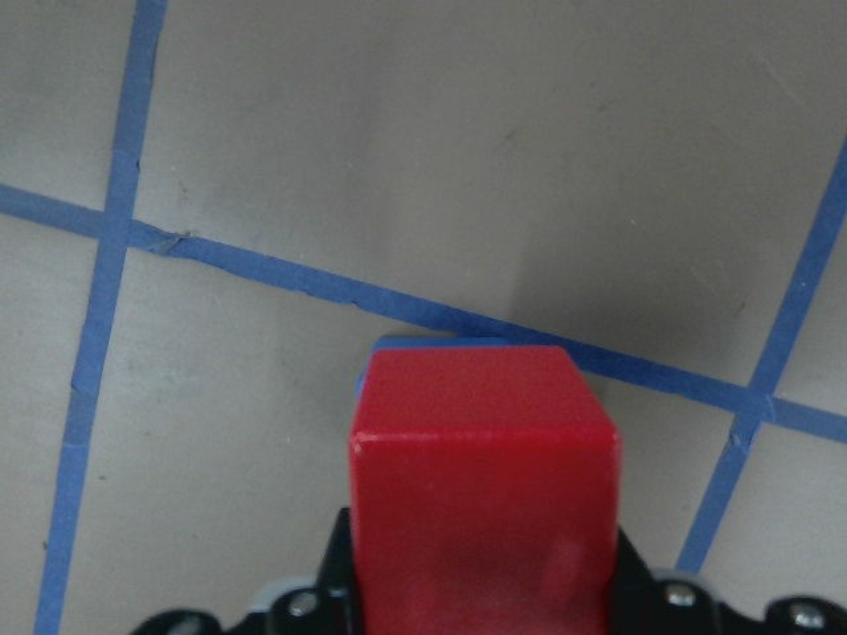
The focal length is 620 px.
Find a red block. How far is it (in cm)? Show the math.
Pixel: (486, 449)
Edges: (352, 490), (617, 490)
Apparent span = 617 - 352 = 265 px
Real span ≈ 5.2 cm
Distance = focal length × real span / apparent span = 620 × 5.2 / 265 = 12.2 cm
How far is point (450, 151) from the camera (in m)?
0.21
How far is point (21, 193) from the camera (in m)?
0.21
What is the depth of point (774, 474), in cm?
23.0
